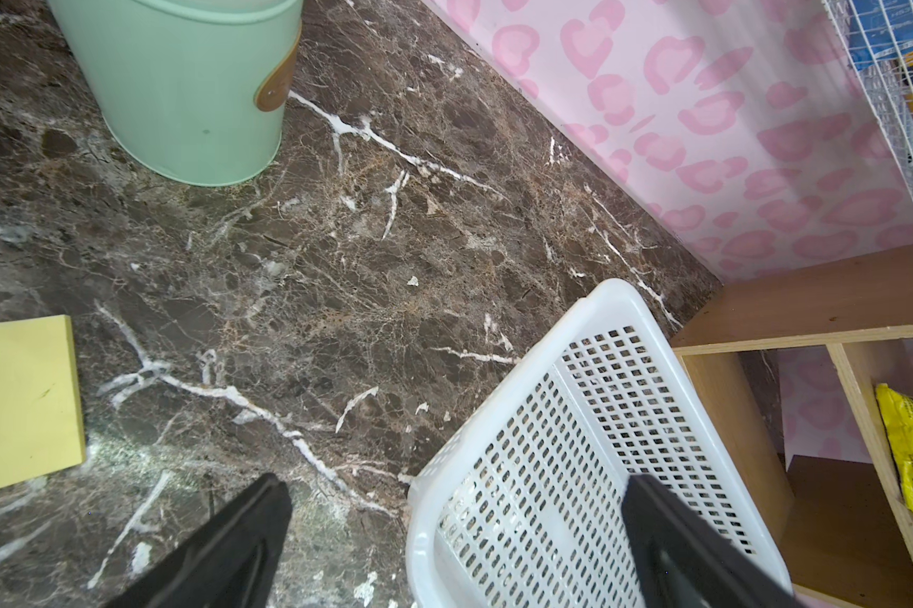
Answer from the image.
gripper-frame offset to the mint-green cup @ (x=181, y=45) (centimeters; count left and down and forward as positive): [+11.6, -10.8, +11.6]
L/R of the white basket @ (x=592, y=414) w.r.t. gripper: right
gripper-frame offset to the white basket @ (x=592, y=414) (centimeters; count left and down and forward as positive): [-14.3, +18.6, +21.3]
